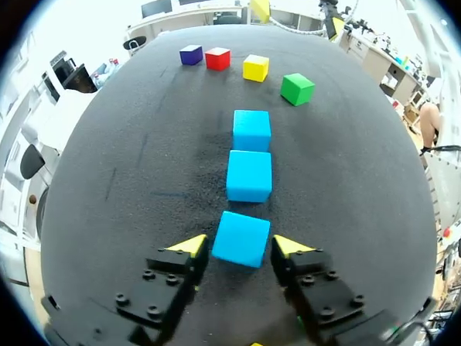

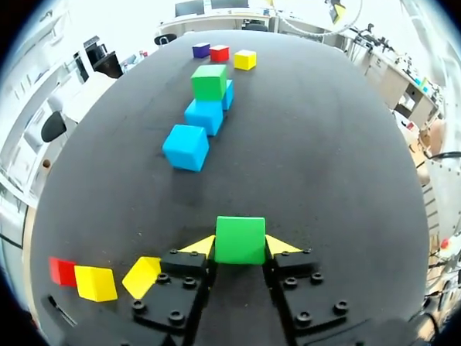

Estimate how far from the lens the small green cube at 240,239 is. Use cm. 9.4 cm.
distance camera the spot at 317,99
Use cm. Depth: 21.0 cm.
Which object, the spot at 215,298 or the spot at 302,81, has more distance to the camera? That's the spot at 302,81.
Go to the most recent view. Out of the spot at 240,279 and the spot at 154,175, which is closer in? It looks like the spot at 240,279 is nearer.
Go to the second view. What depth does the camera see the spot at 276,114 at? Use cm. Approximately 19.0 cm.
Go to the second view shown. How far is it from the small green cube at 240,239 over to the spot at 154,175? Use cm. They're about 11.0 cm apart.
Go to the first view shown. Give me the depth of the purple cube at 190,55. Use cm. Depth: 22.5 cm.
